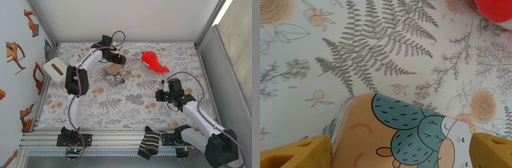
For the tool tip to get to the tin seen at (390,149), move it 0.6 cm to the left, 1.2 cm down and 0.7 cm forward.
